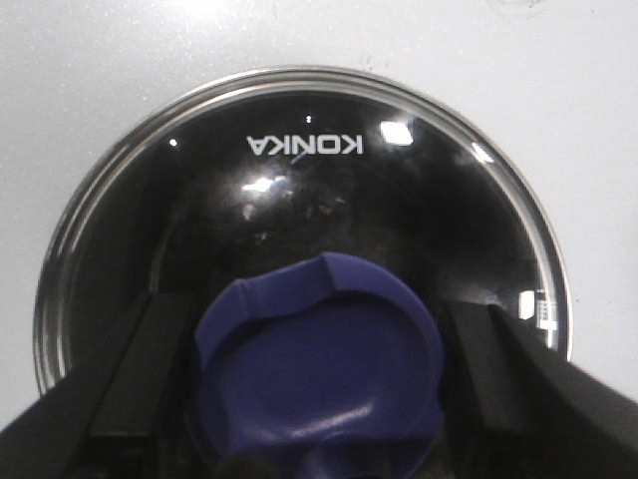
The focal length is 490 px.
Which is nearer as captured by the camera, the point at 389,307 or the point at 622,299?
the point at 389,307

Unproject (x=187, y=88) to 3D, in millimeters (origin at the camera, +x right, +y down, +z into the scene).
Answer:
(-67, -65, 248)

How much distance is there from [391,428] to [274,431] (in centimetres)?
2.3

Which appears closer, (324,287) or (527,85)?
(324,287)

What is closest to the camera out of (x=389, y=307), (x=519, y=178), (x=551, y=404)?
(x=551, y=404)

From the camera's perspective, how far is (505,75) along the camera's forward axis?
0.253 metres

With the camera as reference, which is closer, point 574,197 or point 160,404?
point 160,404

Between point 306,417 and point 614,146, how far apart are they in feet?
0.768

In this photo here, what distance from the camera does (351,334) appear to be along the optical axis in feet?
0.330

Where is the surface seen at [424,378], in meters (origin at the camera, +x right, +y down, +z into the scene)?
(0.021, 0.032, 0.099)

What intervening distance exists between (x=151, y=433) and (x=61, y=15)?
0.786ft

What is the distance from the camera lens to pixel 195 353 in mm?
99

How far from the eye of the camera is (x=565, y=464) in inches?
2.91

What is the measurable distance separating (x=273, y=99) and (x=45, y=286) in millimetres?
94

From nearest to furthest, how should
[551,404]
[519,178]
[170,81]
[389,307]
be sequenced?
[551,404] → [389,307] → [519,178] → [170,81]

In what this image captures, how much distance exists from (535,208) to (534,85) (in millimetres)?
123

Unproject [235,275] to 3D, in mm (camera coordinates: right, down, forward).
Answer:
(-26, 18, 154)

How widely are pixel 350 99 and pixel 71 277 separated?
0.107 metres

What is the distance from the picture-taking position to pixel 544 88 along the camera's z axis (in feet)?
0.833

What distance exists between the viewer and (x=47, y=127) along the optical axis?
246 millimetres

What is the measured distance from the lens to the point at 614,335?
0.256 metres

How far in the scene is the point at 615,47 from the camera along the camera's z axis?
25.5 cm

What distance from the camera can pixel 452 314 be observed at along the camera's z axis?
4.11 inches
